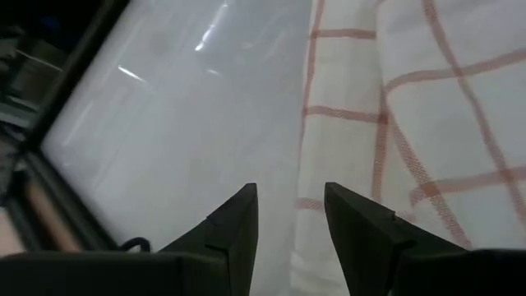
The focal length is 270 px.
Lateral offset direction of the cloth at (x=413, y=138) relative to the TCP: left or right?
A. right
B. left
A
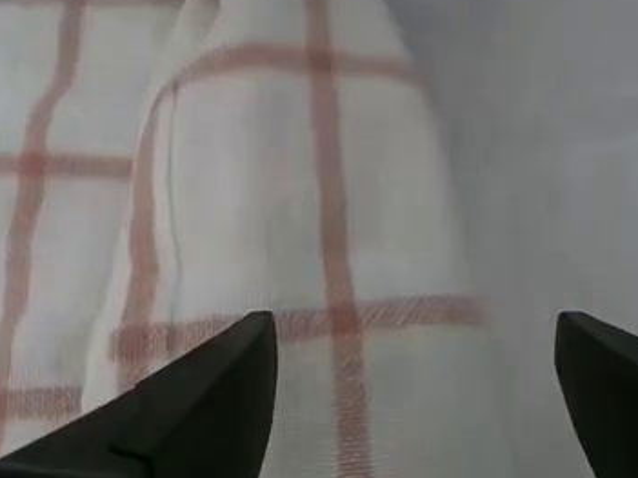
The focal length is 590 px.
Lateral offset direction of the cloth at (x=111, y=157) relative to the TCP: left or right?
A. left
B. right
A
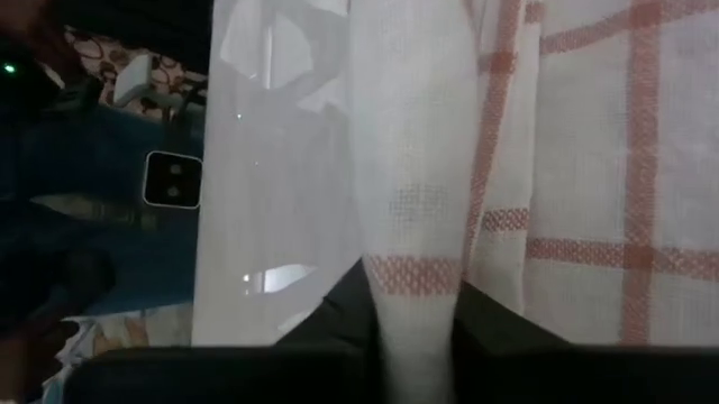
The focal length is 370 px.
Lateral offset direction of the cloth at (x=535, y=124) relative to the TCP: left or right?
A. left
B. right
B
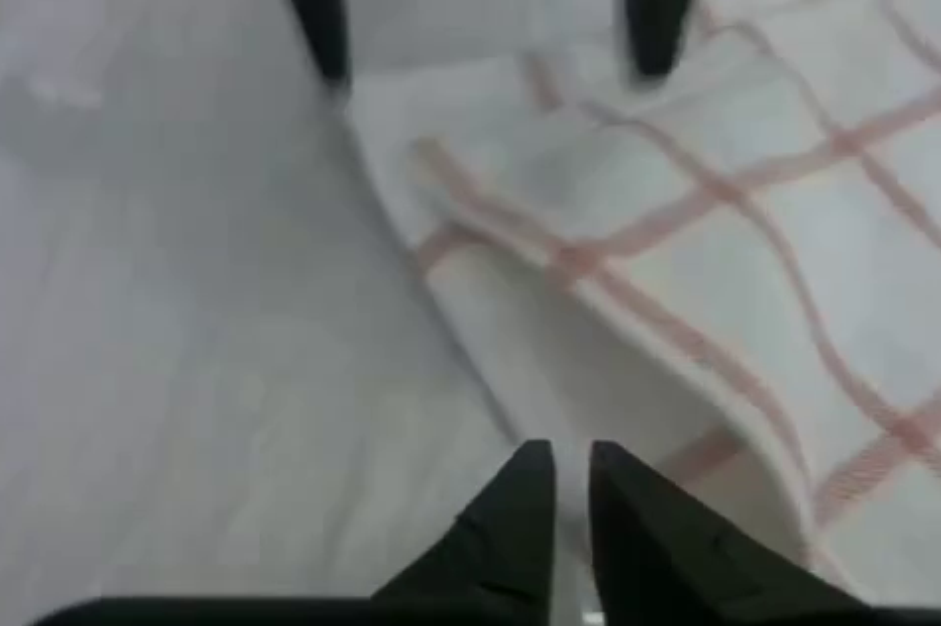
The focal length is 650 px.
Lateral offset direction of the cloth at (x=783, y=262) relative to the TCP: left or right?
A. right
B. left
A
